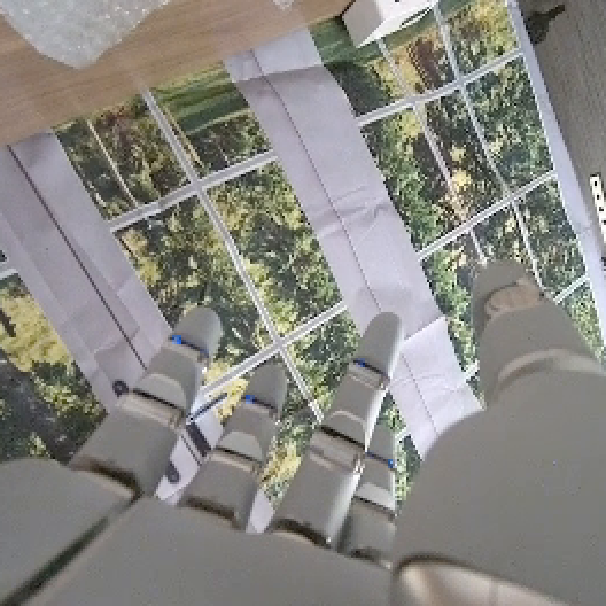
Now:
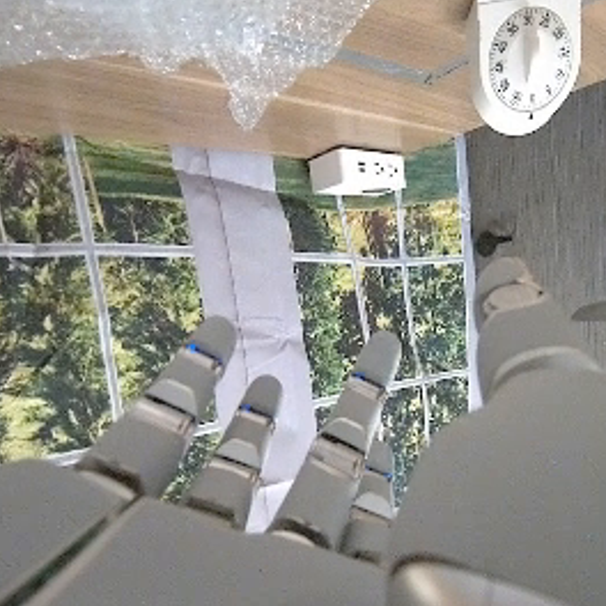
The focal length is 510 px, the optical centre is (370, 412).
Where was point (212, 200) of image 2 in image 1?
[273, 98]
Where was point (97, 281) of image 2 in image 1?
[213, 212]
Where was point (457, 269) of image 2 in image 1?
[518, 65]
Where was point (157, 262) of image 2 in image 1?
[251, 176]
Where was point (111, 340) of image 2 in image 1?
[241, 259]
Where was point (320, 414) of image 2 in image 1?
[424, 265]
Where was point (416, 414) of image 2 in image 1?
[514, 234]
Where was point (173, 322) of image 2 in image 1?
[281, 225]
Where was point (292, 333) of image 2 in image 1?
[380, 198]
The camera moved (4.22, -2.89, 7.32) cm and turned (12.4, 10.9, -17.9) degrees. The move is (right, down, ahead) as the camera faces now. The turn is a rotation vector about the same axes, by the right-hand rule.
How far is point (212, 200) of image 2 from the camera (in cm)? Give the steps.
In image 1: (273, 98)
Lens distortion: small, but non-square pixels can throw off triangulation
Depth: about 64.4 cm
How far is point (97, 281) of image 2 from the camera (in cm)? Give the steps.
In image 1: (213, 212)
Lens distortion: small, but non-square pixels can throw off triangulation
Depth: about 54.6 cm
